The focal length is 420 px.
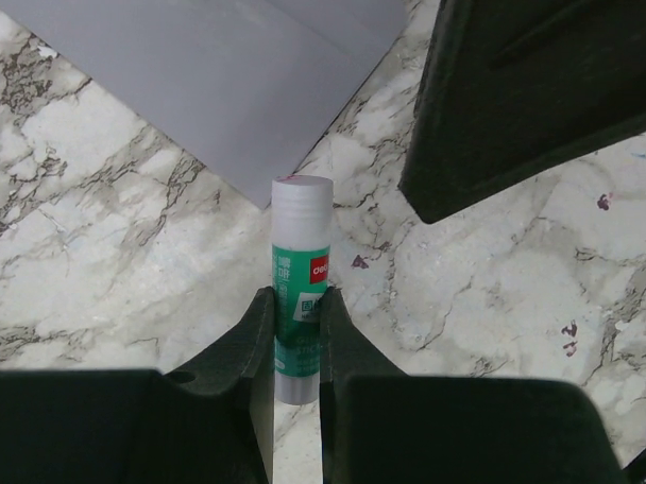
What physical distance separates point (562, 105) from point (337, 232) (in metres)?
0.162

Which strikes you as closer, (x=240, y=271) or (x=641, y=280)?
(x=240, y=271)

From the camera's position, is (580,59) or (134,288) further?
(134,288)

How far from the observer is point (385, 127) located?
234 millimetres

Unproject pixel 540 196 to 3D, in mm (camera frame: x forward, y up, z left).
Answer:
(245, 27, -128)

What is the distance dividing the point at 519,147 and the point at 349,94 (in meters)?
0.160

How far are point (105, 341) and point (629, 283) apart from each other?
30.8 centimetres

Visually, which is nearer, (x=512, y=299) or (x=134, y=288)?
(x=134, y=288)

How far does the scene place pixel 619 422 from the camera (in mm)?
256

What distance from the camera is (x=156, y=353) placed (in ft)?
0.737

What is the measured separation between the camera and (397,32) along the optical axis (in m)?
0.232

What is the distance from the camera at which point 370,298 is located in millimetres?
236

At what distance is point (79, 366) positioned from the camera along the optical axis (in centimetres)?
22.0

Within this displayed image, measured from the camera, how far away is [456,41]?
0.247 ft

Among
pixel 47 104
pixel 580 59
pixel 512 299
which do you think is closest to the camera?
pixel 580 59

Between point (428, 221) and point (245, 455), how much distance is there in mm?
63

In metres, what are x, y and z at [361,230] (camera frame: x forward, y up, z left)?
(0.234, 0.006, -0.022)

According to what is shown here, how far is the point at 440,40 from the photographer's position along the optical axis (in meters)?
0.078

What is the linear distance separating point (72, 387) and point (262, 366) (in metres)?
0.055

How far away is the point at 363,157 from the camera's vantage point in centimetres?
23.3

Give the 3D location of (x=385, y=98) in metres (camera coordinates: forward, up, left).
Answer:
(0.233, 0.080, -0.035)

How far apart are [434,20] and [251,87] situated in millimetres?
110

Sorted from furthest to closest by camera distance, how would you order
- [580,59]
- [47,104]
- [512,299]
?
1. [512,299]
2. [47,104]
3. [580,59]
